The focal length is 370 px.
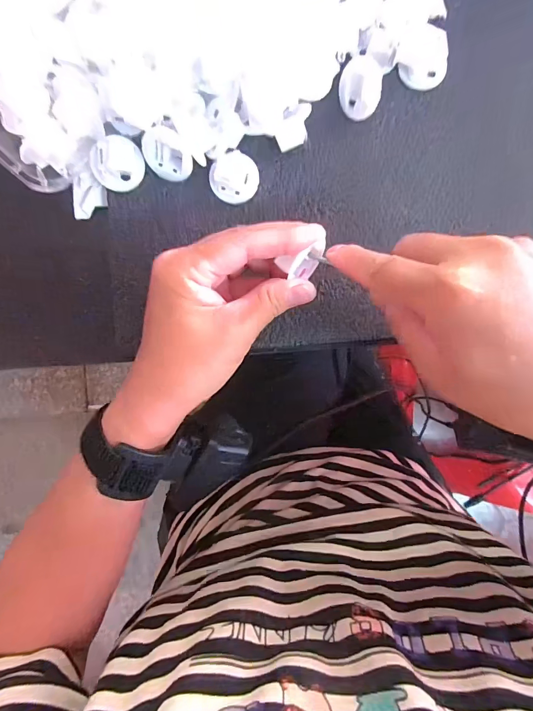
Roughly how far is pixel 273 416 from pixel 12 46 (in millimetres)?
330

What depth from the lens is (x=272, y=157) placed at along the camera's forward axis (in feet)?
0.83

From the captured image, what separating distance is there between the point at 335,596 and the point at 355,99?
0.32 meters

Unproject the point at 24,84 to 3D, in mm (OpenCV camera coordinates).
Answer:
(-136, -152, 210)

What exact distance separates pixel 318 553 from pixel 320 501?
5.3 cm

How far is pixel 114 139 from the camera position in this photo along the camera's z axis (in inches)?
9.33

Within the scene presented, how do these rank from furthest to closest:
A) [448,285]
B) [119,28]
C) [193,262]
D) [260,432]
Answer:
1. [260,432]
2. [119,28]
3. [193,262]
4. [448,285]

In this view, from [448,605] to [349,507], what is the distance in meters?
0.10

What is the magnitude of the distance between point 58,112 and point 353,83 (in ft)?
0.62

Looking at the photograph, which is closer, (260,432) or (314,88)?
(314,88)

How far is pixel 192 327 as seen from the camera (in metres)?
0.20

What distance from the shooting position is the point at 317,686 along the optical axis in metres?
0.18

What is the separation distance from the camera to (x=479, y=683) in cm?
17.7

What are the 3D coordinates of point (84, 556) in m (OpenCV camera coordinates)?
(-0.112, 0.123, 0.229)

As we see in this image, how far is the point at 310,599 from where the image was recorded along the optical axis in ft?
0.75

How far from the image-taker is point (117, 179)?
247 millimetres

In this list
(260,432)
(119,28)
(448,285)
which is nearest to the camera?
(448,285)

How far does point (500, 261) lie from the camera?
5.98 inches

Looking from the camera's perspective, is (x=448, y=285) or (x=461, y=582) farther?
(x=461, y=582)

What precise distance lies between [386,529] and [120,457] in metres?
0.20

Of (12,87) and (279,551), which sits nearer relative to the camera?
(12,87)

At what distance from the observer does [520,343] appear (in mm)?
149

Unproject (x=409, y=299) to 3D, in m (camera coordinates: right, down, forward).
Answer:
(0.066, -0.026, 0.172)
